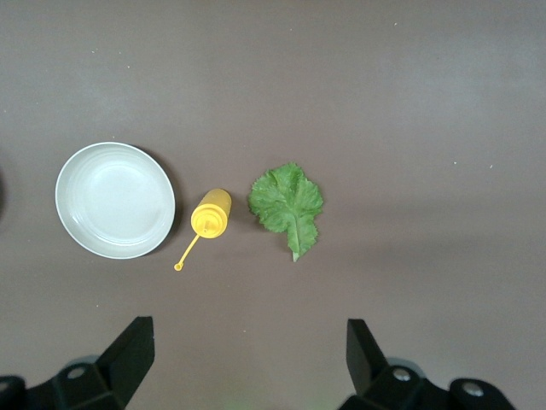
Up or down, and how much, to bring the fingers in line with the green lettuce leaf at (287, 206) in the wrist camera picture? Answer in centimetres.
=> up by 1.5 cm
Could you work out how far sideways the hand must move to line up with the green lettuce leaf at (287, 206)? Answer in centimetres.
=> right by 3.6 cm
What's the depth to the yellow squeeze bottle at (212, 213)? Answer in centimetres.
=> 43.2 cm
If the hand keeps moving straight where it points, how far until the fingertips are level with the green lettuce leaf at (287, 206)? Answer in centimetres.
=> 38.9 cm
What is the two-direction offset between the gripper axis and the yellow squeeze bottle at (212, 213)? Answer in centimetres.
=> left by 6.8 cm, up by 2.0 cm
